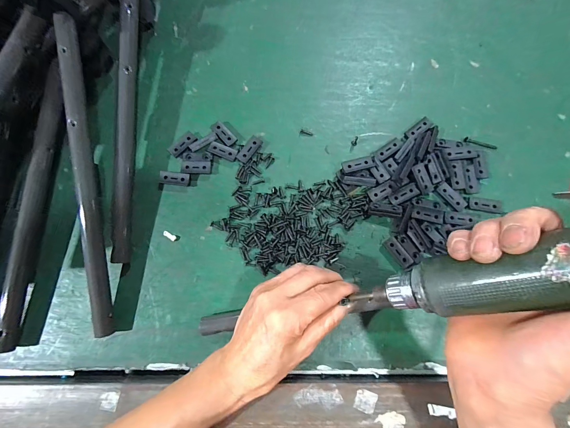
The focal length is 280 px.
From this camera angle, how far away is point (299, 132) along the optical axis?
346 mm

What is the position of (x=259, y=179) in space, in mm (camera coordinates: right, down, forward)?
(-30, -41, 335)

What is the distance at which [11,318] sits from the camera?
0.289m

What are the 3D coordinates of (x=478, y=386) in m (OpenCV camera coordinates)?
(0.118, 0.105, 0.173)

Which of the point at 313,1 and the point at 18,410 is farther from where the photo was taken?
the point at 313,1

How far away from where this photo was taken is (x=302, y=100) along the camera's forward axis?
1.167ft

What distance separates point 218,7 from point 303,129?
0.707 ft

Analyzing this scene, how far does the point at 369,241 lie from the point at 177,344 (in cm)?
23.2

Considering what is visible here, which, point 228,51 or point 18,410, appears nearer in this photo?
point 18,410

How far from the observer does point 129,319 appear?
0.988ft

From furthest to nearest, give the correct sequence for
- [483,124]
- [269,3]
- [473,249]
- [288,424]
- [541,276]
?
1. [269,3]
2. [483,124]
3. [288,424]
4. [473,249]
5. [541,276]

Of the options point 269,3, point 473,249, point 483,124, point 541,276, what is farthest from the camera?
point 269,3

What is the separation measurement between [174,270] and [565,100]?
51.9 cm

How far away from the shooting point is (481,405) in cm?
17.3

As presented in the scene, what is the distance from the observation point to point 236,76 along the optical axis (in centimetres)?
36.3

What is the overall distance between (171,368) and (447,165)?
37.5 cm

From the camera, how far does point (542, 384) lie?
0.148 metres

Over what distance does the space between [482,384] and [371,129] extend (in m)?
0.274

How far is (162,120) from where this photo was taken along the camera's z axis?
0.351 metres

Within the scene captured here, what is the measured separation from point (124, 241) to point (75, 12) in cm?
24.2

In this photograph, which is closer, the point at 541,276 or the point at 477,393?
the point at 541,276

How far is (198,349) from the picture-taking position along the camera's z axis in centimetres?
29.4

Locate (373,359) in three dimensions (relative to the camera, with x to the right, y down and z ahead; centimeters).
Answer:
(8.9, 14.7, 28.6)
